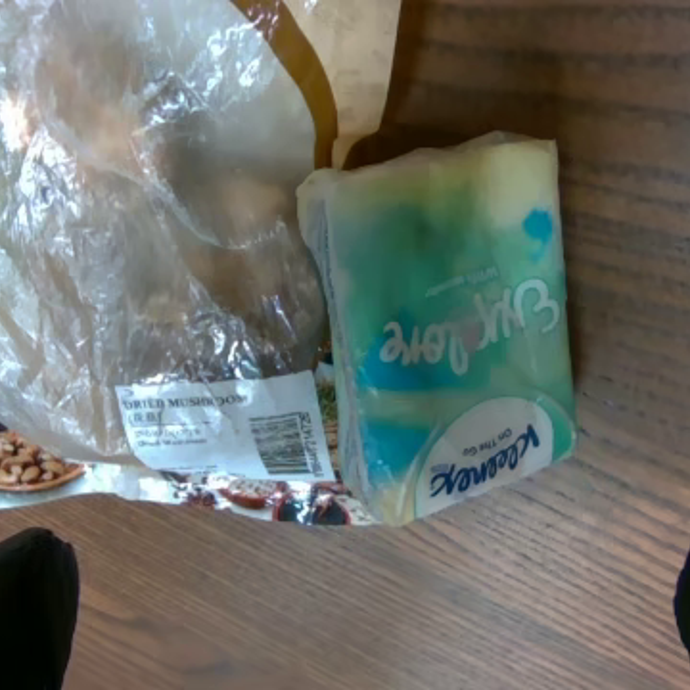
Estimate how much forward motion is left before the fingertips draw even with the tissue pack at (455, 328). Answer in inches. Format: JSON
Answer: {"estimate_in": 1.6}
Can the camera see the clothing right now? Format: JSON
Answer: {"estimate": false}
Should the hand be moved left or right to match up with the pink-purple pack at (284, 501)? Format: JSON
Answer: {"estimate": null}
